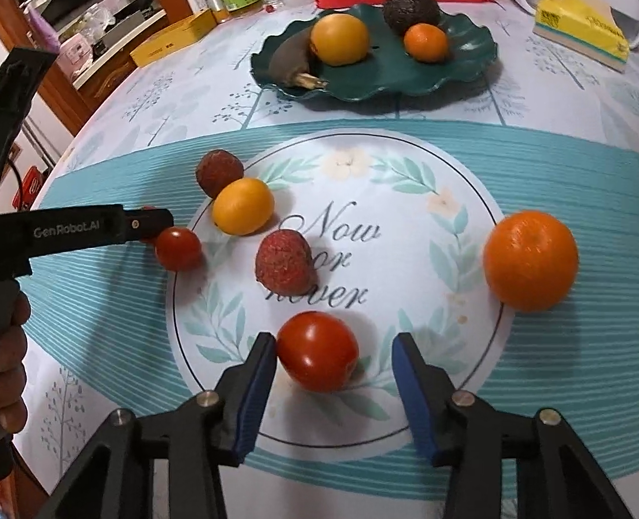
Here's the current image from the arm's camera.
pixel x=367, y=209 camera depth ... 17 cm
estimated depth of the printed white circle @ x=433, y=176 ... 17 cm
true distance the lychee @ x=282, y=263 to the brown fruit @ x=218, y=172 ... 9 cm
